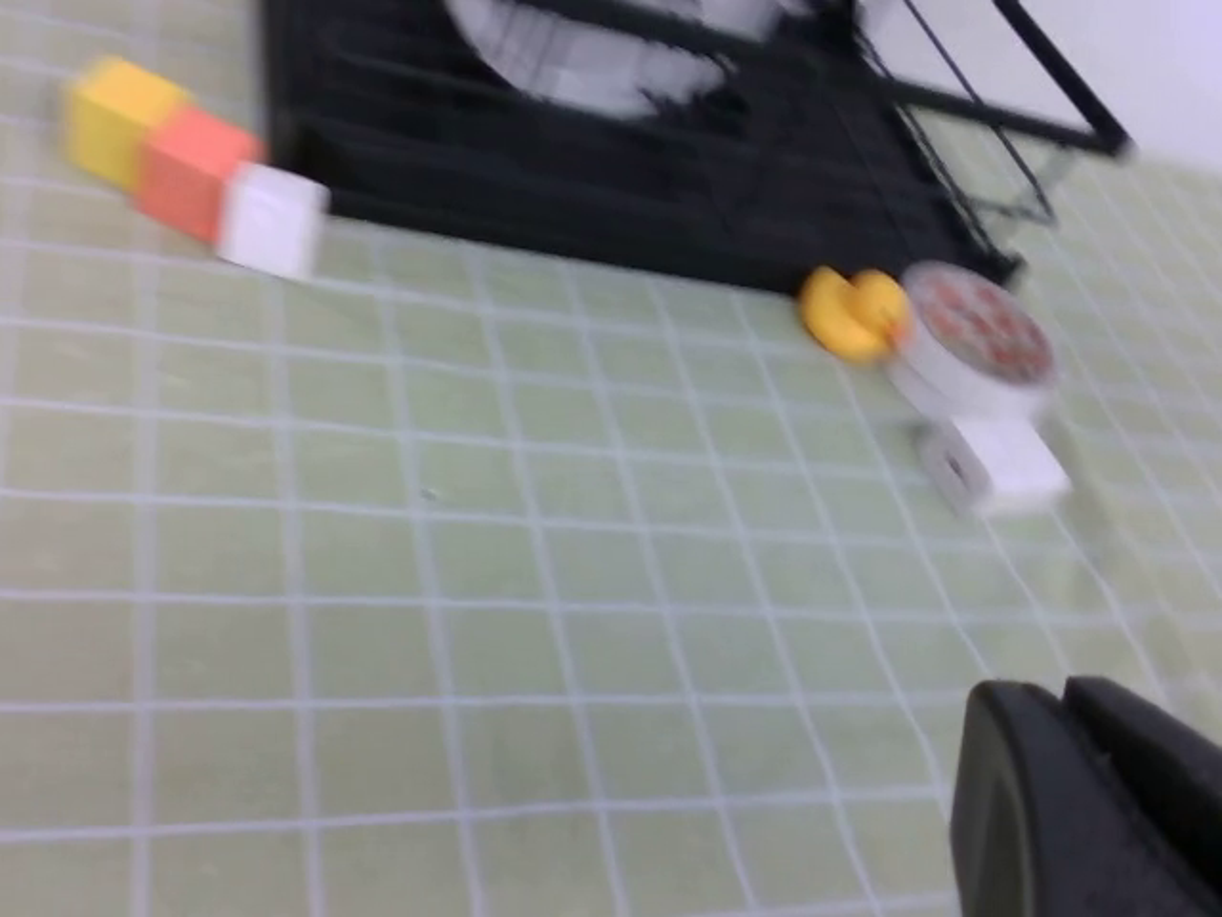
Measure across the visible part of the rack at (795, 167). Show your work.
Actual span ≈ 43.7 cm
Edges: (272, 146), (1125, 146)
Span in the image = 1125 − 272 = 853 px
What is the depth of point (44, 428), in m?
0.401
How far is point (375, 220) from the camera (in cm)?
53.4
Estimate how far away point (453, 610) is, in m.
0.415
